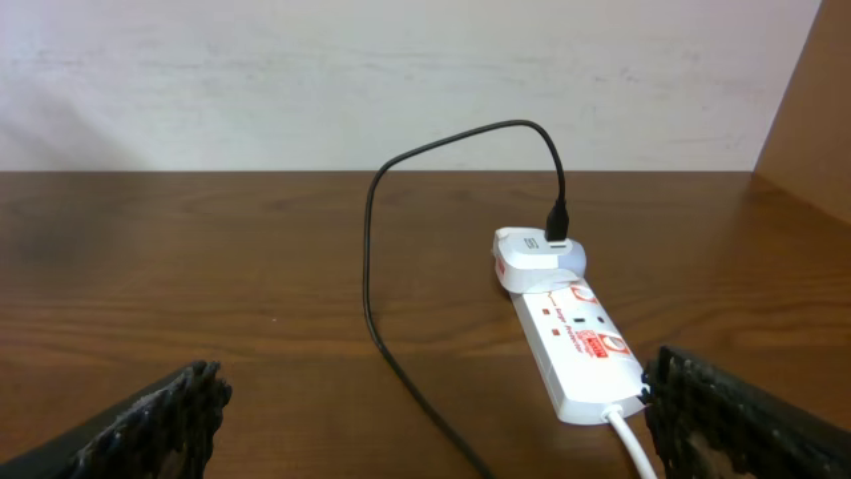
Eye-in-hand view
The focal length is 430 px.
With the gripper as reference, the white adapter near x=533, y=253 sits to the right.
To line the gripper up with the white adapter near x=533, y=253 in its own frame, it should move 86 mm right and 81 mm down.
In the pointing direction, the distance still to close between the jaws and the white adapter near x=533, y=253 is 231 mm.
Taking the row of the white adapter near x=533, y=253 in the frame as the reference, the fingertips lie below it.
